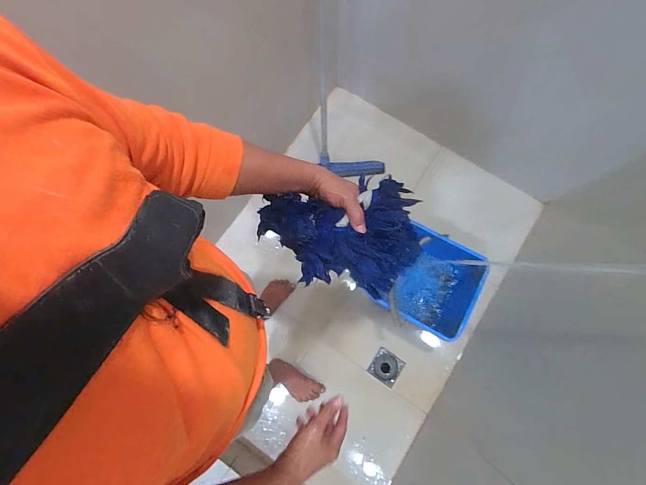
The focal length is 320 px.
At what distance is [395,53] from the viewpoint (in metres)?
1.21

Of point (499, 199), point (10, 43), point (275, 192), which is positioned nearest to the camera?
point (10, 43)

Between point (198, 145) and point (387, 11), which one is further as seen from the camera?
point (387, 11)

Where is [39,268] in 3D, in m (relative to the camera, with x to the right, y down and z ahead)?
(-0.153, 0.014, 0.172)

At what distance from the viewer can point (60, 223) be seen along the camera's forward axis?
7.41 inches

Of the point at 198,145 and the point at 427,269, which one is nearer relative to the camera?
the point at 198,145

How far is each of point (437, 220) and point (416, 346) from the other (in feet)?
1.81

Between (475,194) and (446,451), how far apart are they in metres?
1.00

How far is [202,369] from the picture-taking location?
309 millimetres

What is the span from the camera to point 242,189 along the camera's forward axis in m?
0.49

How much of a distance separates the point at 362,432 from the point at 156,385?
1174mm

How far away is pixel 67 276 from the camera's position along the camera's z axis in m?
0.18

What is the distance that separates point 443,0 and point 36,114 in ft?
3.90

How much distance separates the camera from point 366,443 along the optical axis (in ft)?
3.94

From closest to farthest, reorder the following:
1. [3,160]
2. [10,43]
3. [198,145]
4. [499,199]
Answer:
[3,160], [10,43], [198,145], [499,199]

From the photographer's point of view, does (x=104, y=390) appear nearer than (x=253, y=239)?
Yes

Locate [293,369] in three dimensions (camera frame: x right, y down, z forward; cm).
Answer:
(-11.6, 50.6, 127.5)

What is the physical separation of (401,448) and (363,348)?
376mm

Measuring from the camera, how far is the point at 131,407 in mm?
229

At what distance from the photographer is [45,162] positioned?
0.19 m

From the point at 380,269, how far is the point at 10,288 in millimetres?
446

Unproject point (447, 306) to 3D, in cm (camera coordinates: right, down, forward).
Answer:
(46.9, 24.2, 120.4)

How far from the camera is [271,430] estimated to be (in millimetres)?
1221
